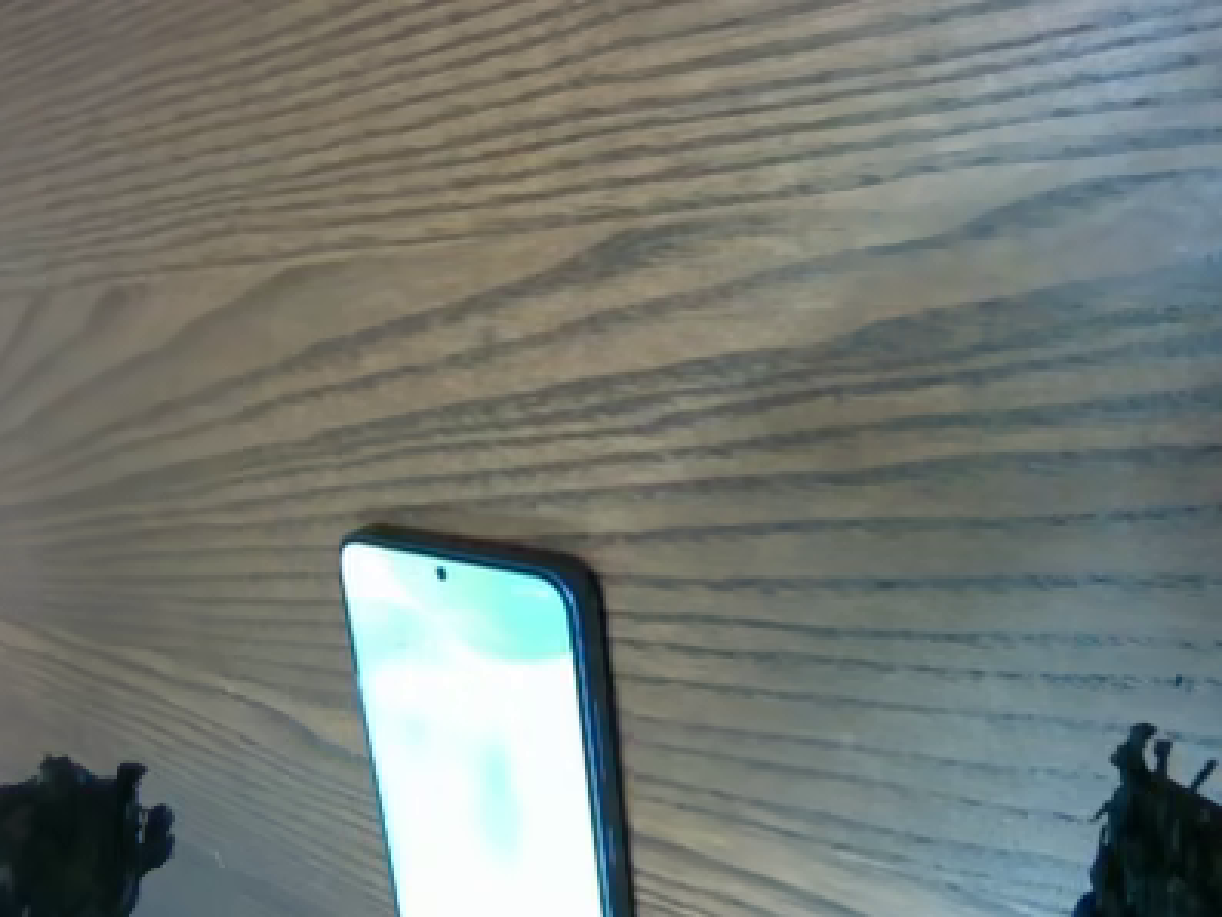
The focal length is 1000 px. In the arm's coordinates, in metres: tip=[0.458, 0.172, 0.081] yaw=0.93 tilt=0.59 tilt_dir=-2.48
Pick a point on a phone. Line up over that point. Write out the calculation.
Phone: pixel (472, 613)
Where the gripper would land: (920, 544)
Gap right in the image ≈ -0.093 m
Gap up in the image ≈ -0.034 m
Image right, in the arm's axes = (cos(yaw), sin(yaw)) = (cos(0.93), sin(0.93)) = (0.598, 0.802)
Image up, in the arm's axes = (-sin(yaw), cos(yaw)) = (-0.802, 0.598)
Move = gap right × image right + gap up × image up = -0.093 × (0.598, 0.802) + (-0.034) × (-0.802, 0.598) = (-0.028, -0.095) m
Target = tip + move = (0.458, 0.172) + (-0.028, -0.095) = (0.430, 0.077) m
Distance to move = √((-0.028)² + (-0.095)²) = 0.099 m
Lined up before the move (within 0.02 m)? 0.099 ≥ 0.02, so no
